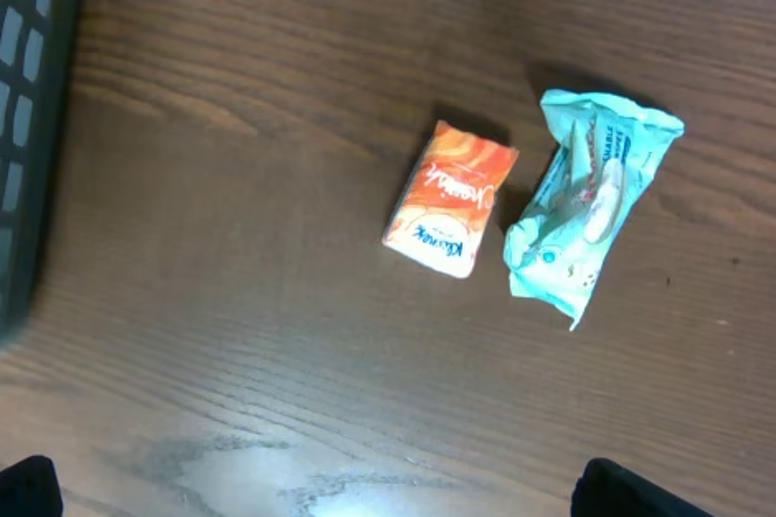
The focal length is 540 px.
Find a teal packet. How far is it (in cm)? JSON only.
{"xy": [613, 134], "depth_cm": 26.9}
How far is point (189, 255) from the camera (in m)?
0.34
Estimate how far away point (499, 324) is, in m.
0.32
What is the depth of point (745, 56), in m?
0.30
